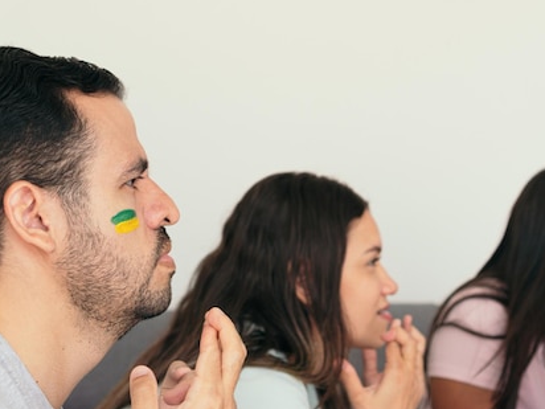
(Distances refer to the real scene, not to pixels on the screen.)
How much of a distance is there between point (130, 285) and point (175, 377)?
0.48 ft

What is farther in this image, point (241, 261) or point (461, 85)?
point (461, 85)

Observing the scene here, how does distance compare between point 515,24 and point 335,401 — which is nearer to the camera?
point 335,401

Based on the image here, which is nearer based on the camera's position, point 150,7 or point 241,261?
point 241,261

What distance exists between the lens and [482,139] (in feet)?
9.83

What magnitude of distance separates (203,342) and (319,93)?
173cm

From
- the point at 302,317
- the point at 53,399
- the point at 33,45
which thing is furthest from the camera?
the point at 33,45

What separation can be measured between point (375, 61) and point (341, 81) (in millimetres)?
107

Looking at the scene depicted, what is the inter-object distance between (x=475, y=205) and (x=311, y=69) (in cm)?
57

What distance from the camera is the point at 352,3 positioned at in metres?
2.92

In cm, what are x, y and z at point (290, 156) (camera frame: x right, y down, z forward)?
(5, -12, 287)

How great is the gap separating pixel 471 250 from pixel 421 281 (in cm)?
16

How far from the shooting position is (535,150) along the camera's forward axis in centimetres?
303

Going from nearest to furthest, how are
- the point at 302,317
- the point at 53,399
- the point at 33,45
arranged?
the point at 53,399
the point at 302,317
the point at 33,45

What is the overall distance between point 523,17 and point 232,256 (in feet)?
4.85

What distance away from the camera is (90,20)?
274 centimetres

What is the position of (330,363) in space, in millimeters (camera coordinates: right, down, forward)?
(92, 255, 1812)

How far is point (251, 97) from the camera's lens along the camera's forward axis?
2.85 meters

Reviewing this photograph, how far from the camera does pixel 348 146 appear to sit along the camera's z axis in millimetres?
2902

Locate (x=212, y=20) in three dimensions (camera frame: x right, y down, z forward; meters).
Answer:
(-0.15, -0.46, 2.83)

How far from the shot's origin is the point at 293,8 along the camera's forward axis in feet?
9.44

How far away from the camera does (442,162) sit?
117 inches

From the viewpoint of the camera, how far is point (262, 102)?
2852mm
